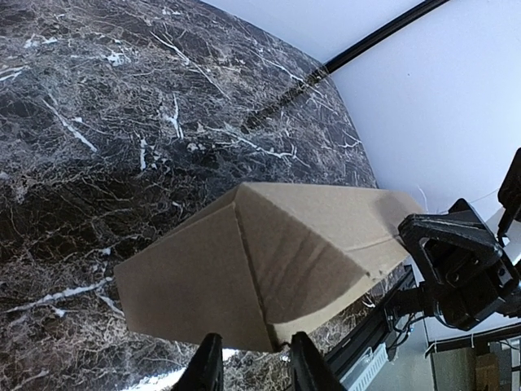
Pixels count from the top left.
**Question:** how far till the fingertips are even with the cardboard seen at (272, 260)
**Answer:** 19 millimeters

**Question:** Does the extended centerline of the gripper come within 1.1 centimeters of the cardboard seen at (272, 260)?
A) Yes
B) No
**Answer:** B

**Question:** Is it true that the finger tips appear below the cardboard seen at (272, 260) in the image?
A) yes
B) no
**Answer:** A

